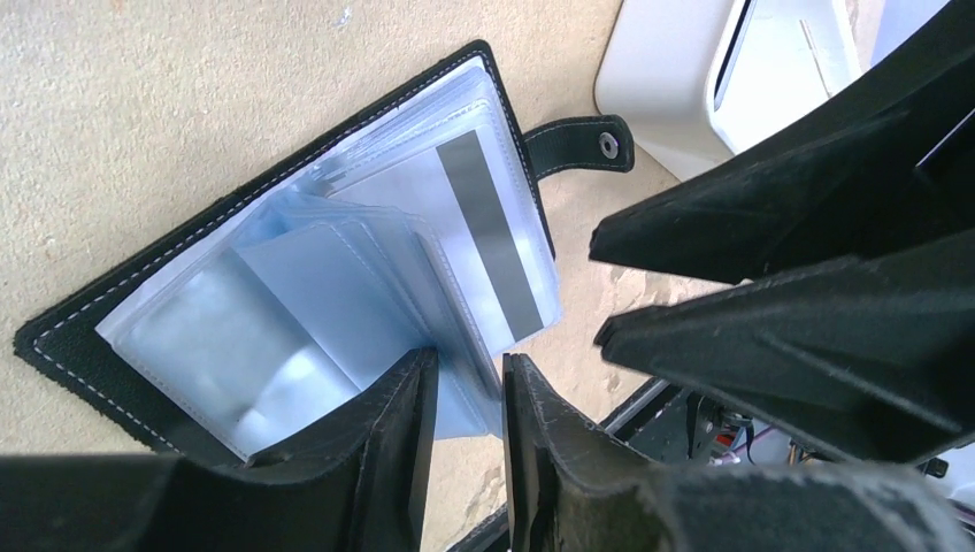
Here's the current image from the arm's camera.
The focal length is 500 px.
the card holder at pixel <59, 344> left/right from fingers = Left: 9.3 centimeters.
